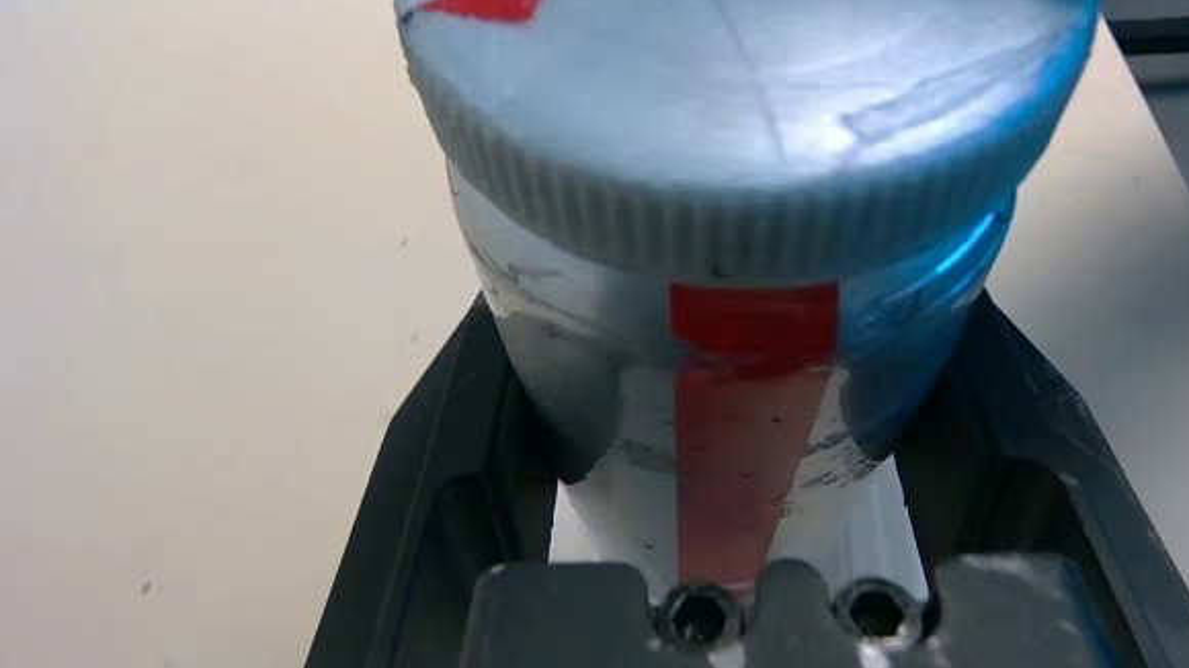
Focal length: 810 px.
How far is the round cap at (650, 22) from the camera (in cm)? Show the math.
True span ≈ 5.4 cm
Endpoints: (400, 22), (1093, 22)
Span in the image = 1093 − 400 = 693 px
Depth = focal length × true span / span in the image = 810 × 5.4 / 693 = 6.3 cm
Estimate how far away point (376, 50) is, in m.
0.340
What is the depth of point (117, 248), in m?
0.266
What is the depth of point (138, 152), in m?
0.296
